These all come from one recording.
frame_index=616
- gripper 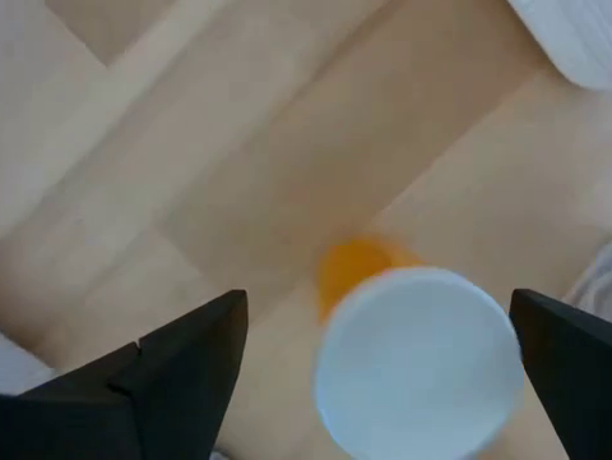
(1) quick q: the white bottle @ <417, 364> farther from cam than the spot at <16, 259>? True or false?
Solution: false
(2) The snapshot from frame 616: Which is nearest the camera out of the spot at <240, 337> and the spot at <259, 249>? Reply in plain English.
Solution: That would be the spot at <240, 337>.
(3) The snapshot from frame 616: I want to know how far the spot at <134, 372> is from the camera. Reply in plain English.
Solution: It's about 6.5 cm away.
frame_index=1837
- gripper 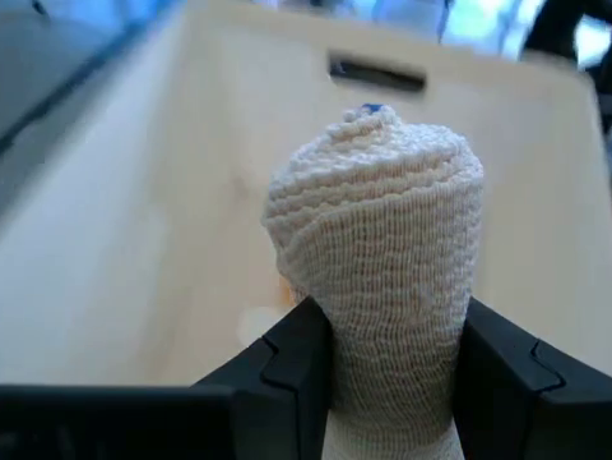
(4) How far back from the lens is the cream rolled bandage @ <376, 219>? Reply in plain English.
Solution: Maybe 7.4 cm.
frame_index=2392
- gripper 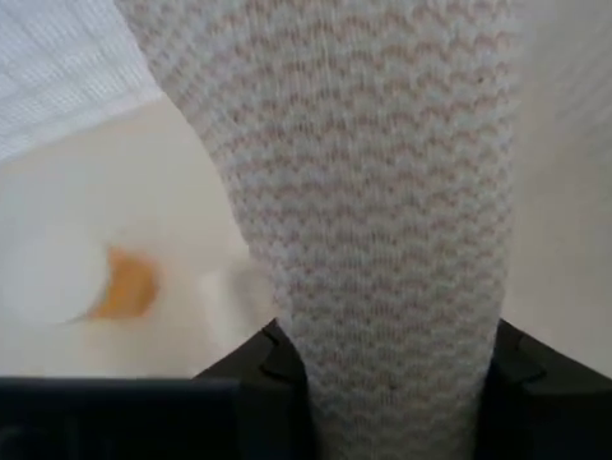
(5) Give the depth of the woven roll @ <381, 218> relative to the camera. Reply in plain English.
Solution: It's 5.8 cm away.
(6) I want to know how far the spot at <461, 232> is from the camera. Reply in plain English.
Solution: I'd estimate 6.0 cm.
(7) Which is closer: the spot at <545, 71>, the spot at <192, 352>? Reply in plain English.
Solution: Looks like the spot at <192, 352>.
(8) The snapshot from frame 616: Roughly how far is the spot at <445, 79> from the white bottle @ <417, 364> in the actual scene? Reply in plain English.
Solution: About 10.0 cm.
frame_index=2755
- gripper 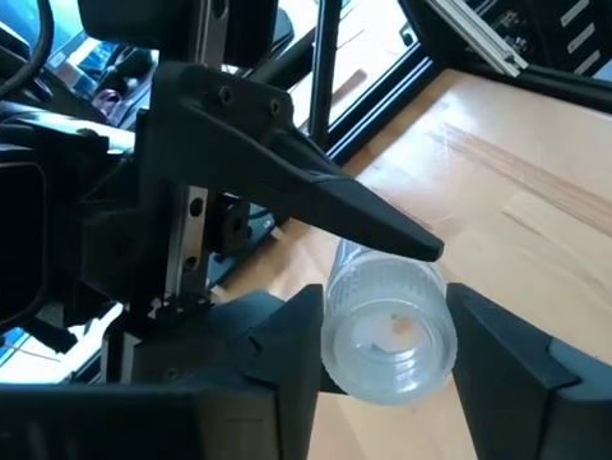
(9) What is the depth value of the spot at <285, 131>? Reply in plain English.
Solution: The depth is 12.1 cm.
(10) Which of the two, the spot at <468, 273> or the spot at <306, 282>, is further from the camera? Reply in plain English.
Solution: The spot at <306, 282> is further away.
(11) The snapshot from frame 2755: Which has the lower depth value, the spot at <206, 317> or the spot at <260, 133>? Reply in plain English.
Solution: Looks like the spot at <260, 133>.
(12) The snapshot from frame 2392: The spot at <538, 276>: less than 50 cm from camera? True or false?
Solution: true
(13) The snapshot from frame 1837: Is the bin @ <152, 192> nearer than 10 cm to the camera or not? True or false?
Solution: false
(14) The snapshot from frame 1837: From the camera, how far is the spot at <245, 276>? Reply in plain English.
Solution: 41.7 cm or so.
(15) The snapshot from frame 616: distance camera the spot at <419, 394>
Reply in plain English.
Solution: Depth: 7.8 cm.
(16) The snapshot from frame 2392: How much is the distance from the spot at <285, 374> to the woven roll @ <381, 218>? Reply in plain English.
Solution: I get 2.8 cm.
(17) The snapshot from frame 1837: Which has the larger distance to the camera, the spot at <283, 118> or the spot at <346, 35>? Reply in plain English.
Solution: The spot at <283, 118> is deeper.
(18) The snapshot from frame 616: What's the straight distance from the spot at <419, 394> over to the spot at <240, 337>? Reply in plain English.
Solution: About 4.3 cm.
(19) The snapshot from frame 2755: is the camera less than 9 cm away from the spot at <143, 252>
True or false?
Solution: false
